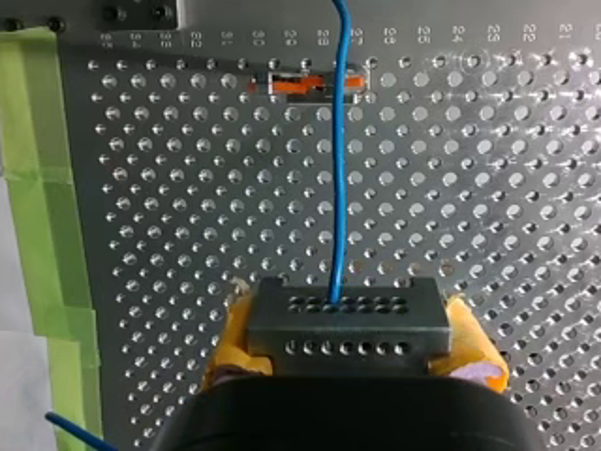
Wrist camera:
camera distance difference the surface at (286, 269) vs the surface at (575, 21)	7 cm
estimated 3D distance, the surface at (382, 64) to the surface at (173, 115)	14 cm
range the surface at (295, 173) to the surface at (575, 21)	19 cm
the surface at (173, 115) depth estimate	38 cm
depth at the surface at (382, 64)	34 cm
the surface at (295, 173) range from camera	37 cm
